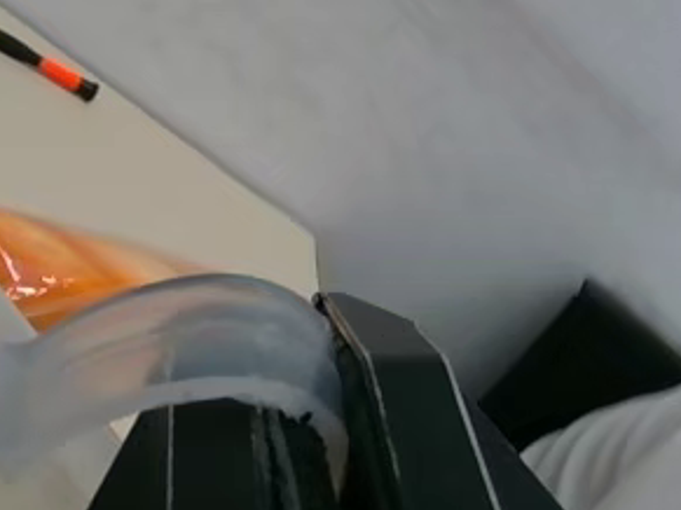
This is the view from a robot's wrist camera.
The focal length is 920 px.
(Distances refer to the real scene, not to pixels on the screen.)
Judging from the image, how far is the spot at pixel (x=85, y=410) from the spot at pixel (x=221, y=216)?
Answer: Approximately 575 mm.
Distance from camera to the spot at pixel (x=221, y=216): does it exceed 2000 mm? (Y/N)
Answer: N
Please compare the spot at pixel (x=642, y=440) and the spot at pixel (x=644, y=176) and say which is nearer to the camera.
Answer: Should be the spot at pixel (x=642, y=440).
